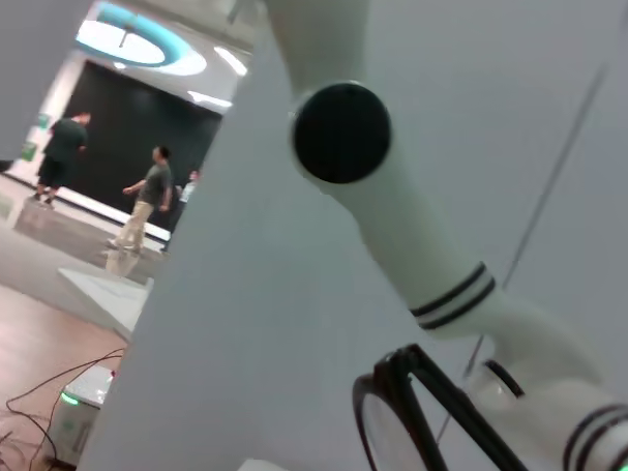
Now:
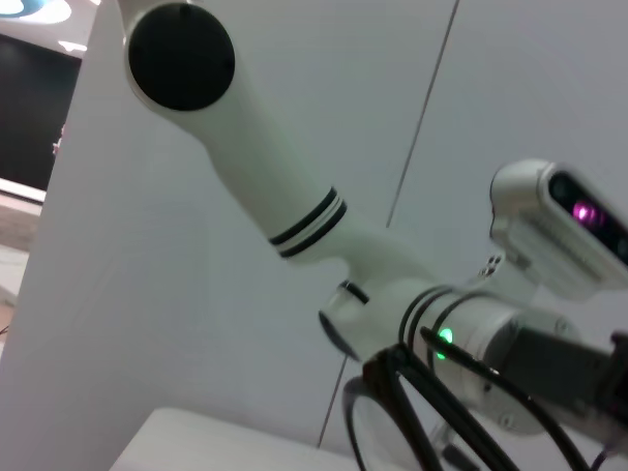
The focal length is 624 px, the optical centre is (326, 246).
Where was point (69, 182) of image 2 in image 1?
[196, 232]
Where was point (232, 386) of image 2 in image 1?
[323, 450]
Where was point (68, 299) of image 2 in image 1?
[180, 342]
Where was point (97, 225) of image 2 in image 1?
[216, 274]
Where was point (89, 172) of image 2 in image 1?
[215, 224]
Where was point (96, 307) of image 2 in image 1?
[204, 353]
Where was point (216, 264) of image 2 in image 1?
[322, 325]
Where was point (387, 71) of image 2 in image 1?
[513, 153]
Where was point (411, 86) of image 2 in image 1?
[537, 169]
